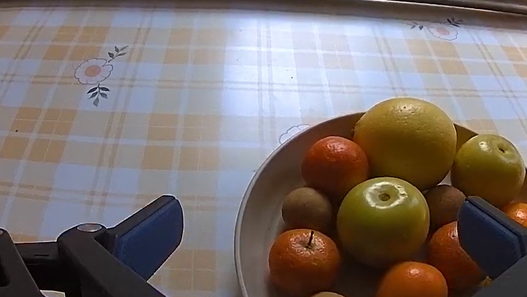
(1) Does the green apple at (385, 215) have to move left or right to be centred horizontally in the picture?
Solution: left
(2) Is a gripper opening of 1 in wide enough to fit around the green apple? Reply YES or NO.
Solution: NO
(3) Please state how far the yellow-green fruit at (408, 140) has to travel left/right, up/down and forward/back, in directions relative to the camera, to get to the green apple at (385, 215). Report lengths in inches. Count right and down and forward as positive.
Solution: -0.7, +1.3, -1.5
